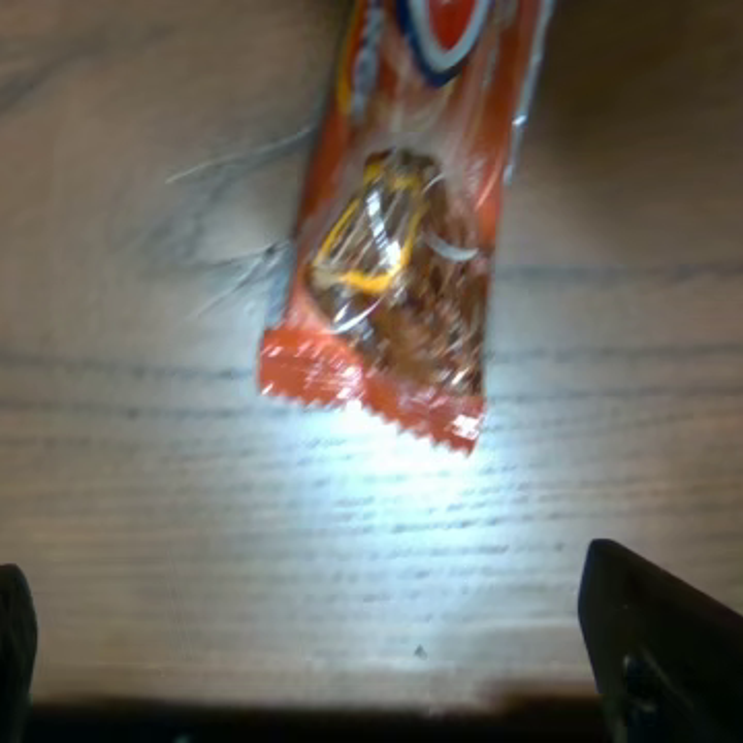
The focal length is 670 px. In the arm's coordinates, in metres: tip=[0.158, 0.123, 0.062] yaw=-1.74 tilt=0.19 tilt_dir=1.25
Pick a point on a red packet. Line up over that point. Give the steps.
Red packet: at (372, 343)
Where the gripper would land: (343, 419)
Gap right in the picture ≈ 0.007 m
Gap up in the picture ≈ 0.020 m
Picture right, in the arm's axes = (cos(yaw), sin(yaw)) = (cos(-1.74), sin(-1.74)) = (-0.168, -0.986)
Picture up, in the arm's axes = (-sin(yaw), cos(yaw)) = (0.986, -0.168)
Move = gap right · picture right + gap up · picture up = 0.007 · (-0.168, -0.986) + 0.020 · (0.986, -0.168) = (0.019, -0.010) m
Goal = tip + move = (0.158, 0.123) + (0.019, -0.010) = (0.177, 0.113) m
Length of the move = √(0.019² + (-0.010)²) = 0.021 m
Lined up before the move (within 0.02 m)? 0.021 ≥ 0.02, so no
